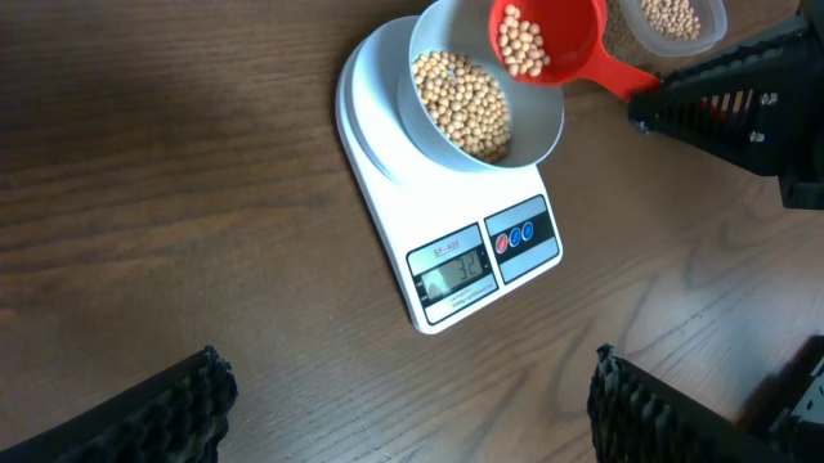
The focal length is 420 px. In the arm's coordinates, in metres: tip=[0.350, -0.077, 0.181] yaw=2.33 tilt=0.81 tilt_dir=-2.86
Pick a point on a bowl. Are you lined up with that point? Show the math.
Bowl: at (451, 27)
Spot straight below the gripper: (280, 351)
Error right in the picture ≈ 0.088 m
Error up in the picture ≈ 0.220 m
Picture right, in the arm's axes = (cos(yaw), sin(yaw)) = (cos(2.33), sin(2.33)) = (-0.688, 0.725)
Picture up, in the arm's axes = (-sin(yaw), cos(yaw)) = (-0.725, -0.688)
Move = error right × picture right + error up × picture up = 0.088 × (-0.688, 0.725) + 0.220 × (-0.725, -0.688) = (-0.220, -0.088) m
Goal = tip + move = (0.350, -0.077) + (-0.220, -0.088) = (0.130, -0.165) m
Distance to move = √((-0.220)² + (-0.088)²) = 0.237 m
Lined up (within 0.02 m)? 0.237 ≥ 0.02, so no
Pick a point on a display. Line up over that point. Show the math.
Display: at (461, 269)
Spot straight below the gripper: (280, 351)
Error right in the picture ≈ 0.123 m
Error up in the picture ≈ 0.058 m
Picture right, in the arm's axes = (cos(yaw), sin(yaw)) = (cos(2.33), sin(2.33)) = (-0.688, 0.725)
Picture up, in the arm's axes = (-sin(yaw), cos(yaw)) = (-0.725, -0.688)
Move = error right × picture right + error up × picture up = 0.123 × (-0.688, 0.725) + 0.058 × (-0.725, -0.688) = (-0.127, 0.049) m
Goal = tip + move = (0.350, -0.077) + (-0.127, 0.049) = (0.223, -0.028) m
Distance to move = √((-0.127)² + 0.049²) = 0.136 m
Lined up before moving (within 0.02 m)? 0.136 ≥ 0.02, so no
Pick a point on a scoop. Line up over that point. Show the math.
Scoop: at (573, 43)
Spot straight below the gripper: (280, 351)
Error right in the picture ≈ 0.127 m
Error up in the picture ≈ 0.173 m
Picture right, in the arm's axes = (cos(yaw), sin(yaw)) = (cos(2.33), sin(2.33)) = (-0.688, 0.725)
Picture up, in the arm's axes = (-sin(yaw), cos(yaw)) = (-0.725, -0.688)
Move = error right × picture right + error up × picture up = 0.127 × (-0.688, 0.725) + 0.173 × (-0.725, -0.688) = (-0.213, -0.027) m
Goal = tip + move = (0.350, -0.077) + (-0.213, -0.027) = (0.137, -0.104) m
Distance to move = √((-0.213)² + (-0.027)²) = 0.215 m
Lined up before moving (within 0.02 m)? 0.215 ≥ 0.02, so no
